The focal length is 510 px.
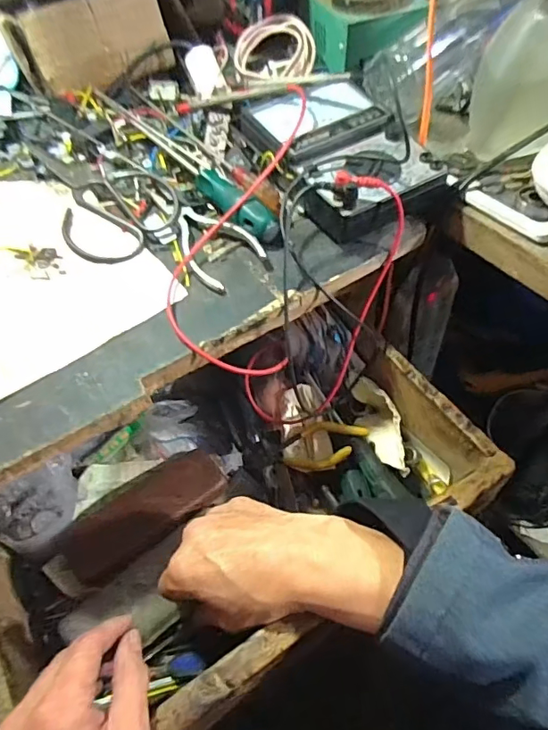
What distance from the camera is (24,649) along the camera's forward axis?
0.391m

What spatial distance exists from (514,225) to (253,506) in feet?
1.011

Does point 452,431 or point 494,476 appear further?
point 452,431

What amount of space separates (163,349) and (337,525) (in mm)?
174

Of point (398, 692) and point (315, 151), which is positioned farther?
point (398, 692)

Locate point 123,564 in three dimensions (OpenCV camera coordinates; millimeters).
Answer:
(-128, 170, 436)

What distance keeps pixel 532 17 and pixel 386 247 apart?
0.206 metres

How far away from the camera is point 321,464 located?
1.610 feet

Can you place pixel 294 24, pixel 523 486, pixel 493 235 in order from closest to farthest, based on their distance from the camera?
1. pixel 493 235
2. pixel 294 24
3. pixel 523 486

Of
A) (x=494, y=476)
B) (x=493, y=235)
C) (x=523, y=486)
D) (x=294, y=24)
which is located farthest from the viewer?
(x=523, y=486)

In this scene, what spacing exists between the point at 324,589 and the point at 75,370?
22.3 centimetres

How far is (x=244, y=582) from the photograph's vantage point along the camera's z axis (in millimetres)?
330

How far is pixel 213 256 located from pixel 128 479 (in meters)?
0.228

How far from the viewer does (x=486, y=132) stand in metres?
0.457

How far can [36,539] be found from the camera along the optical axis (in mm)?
437

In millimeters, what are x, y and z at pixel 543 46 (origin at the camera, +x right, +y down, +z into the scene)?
(216, -255, 410)

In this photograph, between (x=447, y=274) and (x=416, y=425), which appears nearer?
(x=416, y=425)

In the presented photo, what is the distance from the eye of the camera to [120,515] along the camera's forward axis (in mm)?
465

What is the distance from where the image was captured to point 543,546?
643mm

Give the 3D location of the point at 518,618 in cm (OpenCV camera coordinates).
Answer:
(14.3, 14.9, 30.1)

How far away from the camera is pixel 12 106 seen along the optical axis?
20.87 inches

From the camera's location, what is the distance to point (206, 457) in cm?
49.5

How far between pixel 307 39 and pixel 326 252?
26.7 cm
